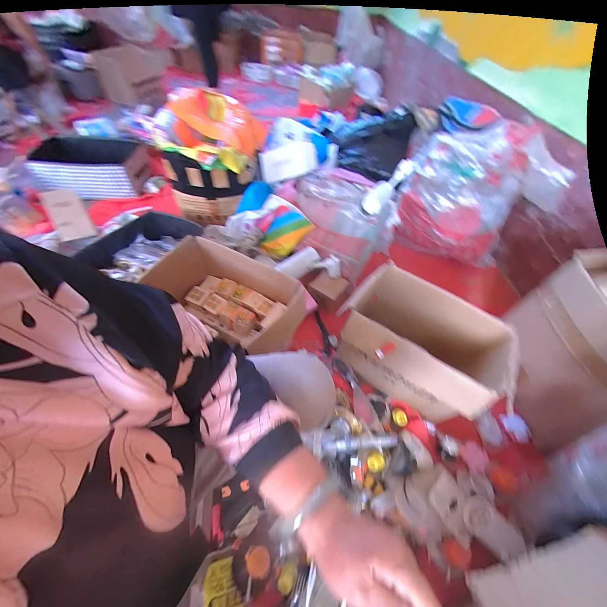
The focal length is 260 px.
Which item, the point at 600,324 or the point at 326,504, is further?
the point at 600,324

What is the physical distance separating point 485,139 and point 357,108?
1.732 meters

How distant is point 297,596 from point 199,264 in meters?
0.809

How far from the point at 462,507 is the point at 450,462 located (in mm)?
129

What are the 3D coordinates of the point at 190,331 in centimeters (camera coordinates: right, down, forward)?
(-12.0, 3.0, 27.3)

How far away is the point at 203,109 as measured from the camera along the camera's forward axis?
3.678ft

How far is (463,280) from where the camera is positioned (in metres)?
1.179

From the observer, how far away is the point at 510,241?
117.5 centimetres

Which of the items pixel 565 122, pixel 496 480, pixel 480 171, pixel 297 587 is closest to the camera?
pixel 297 587

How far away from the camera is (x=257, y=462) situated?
0.296 meters

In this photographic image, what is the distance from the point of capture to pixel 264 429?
28.3 centimetres

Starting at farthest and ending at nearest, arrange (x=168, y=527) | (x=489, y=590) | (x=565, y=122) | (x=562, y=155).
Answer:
(x=565, y=122) → (x=562, y=155) → (x=489, y=590) → (x=168, y=527)

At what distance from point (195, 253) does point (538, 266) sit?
1.403 metres

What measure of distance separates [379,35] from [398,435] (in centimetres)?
283.1

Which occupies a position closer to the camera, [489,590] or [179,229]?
[489,590]

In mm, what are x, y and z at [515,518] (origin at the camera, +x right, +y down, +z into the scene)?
(546, 555, 665)

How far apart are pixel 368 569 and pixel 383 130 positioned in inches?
59.36

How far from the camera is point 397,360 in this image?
0.666m

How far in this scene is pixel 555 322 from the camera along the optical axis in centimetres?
71.1

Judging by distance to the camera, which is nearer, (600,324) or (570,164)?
(600,324)

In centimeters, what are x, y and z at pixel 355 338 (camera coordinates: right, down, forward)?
(13.4, 9.0, 65.7)

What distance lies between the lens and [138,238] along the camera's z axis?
97.3 centimetres

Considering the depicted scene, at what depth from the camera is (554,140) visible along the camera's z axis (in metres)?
0.965
